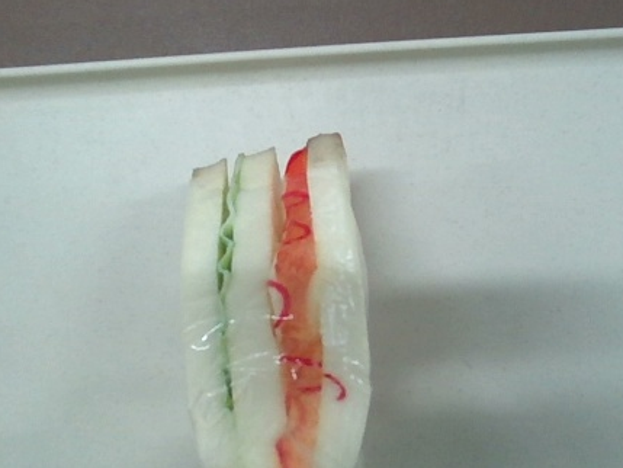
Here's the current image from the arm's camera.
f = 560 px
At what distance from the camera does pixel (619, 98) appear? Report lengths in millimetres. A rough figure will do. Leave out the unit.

223

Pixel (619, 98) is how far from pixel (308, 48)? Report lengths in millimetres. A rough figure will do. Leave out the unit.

123

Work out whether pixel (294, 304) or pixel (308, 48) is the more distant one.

pixel (308, 48)

